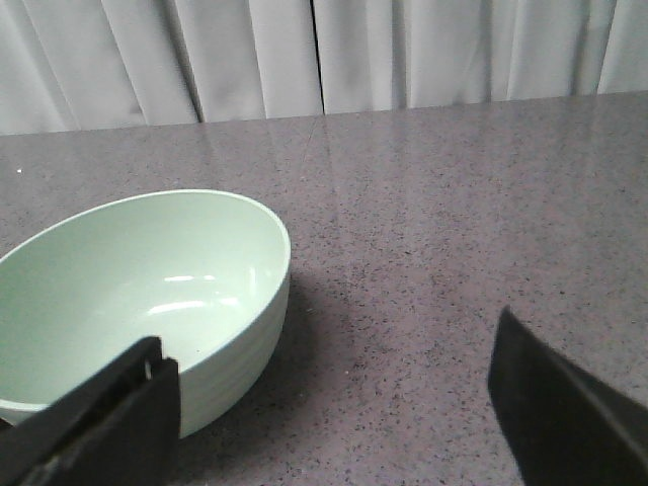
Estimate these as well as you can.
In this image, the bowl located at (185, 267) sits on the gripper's left.
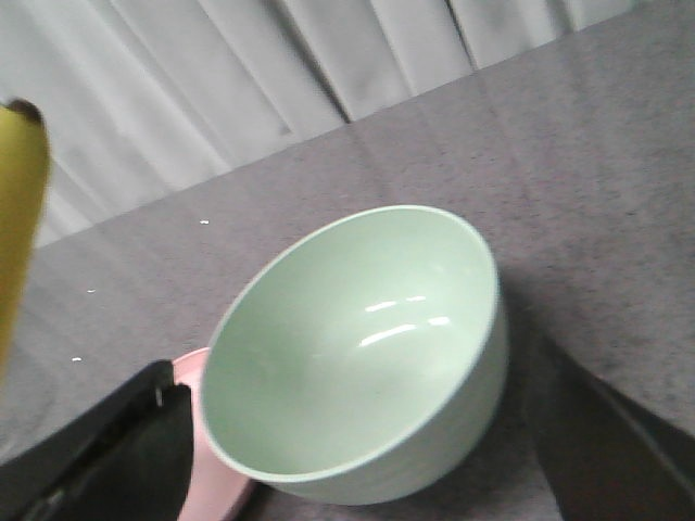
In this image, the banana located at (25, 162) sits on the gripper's left.
